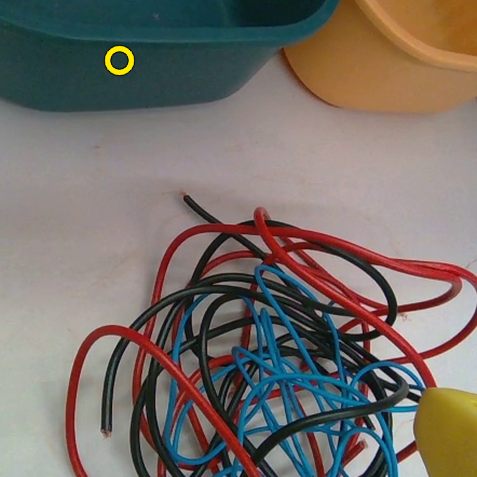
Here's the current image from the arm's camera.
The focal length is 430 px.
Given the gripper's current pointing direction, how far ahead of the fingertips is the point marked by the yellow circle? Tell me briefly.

Something like 8.6 centimetres.

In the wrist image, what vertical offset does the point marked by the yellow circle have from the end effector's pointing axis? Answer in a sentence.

It's 6.9 centimetres up.

